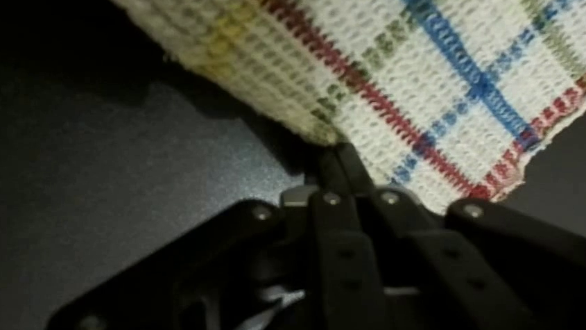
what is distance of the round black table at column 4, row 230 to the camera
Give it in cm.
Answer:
I'd estimate 13.9 centimeters.
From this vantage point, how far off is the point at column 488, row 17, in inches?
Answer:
About 6.3 inches from the camera.
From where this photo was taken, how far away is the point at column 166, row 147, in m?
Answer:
Roughly 0.147 meters.
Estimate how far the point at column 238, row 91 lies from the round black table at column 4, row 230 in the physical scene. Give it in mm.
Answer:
I get 78 millimeters.
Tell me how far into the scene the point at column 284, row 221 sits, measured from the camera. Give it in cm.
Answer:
Around 12.7 centimeters.
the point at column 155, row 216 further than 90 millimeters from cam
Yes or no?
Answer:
Yes
